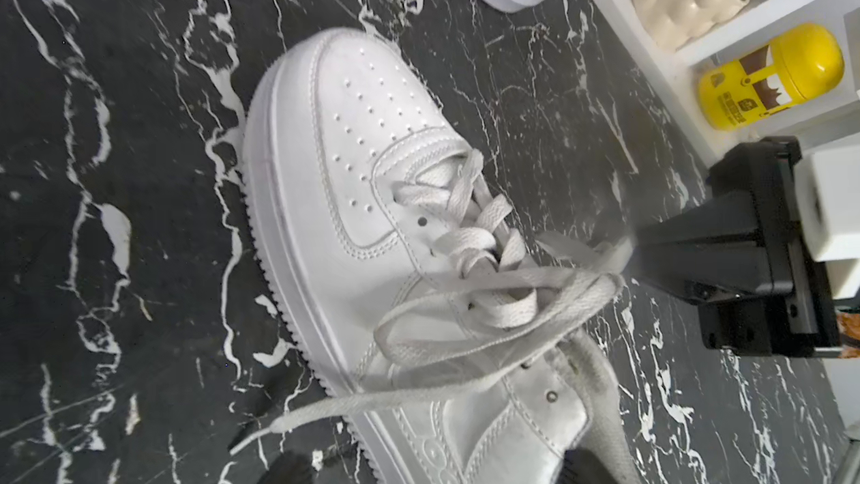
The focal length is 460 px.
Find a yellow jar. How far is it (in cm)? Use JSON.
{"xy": [793, 69], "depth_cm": 46.4}
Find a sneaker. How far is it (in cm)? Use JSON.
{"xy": [452, 357], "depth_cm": 16.8}
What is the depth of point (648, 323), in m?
0.384
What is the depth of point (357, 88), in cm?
20.0
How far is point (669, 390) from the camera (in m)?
0.378
